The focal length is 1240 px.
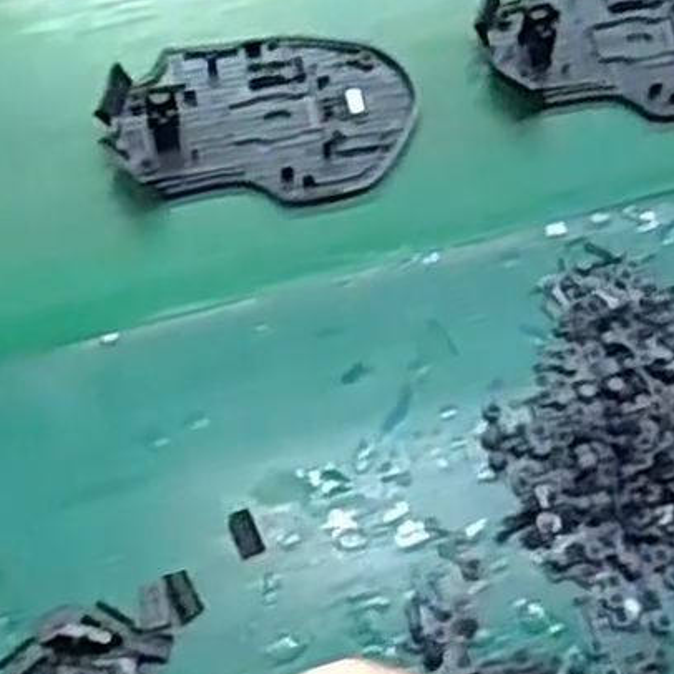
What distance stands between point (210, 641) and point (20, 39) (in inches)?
9.46

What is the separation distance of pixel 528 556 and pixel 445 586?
28 millimetres

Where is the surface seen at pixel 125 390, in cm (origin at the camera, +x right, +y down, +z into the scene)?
(-6.9, 1.7, 40.7)

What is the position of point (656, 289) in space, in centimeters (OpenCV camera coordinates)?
(11.2, -1.7, 43.3)

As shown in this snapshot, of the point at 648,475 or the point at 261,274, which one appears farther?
the point at 261,274

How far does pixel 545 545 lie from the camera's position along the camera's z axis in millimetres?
392

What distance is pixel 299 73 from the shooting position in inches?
18.73

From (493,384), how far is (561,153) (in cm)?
10.2

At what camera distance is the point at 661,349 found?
42.1 centimetres

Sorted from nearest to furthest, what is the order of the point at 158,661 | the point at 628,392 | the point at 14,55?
the point at 158,661 < the point at 628,392 < the point at 14,55

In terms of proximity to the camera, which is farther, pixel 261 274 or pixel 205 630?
pixel 261 274

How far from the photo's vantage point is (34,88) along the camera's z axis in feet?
1.508

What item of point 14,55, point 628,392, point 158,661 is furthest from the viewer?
point 14,55

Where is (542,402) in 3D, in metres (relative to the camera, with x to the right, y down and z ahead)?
(0.068, 0.021, 0.412)

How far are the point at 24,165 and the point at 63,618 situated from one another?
0.553ft

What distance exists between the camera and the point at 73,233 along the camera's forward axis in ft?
1.445

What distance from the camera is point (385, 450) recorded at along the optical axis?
40.6 centimetres

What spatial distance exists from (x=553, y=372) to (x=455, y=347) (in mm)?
34

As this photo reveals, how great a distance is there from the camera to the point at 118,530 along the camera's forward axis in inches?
15.27

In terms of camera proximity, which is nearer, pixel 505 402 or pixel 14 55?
pixel 505 402

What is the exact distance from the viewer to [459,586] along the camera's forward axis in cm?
38.6

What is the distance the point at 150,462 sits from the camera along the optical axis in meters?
0.397

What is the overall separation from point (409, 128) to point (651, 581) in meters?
0.185
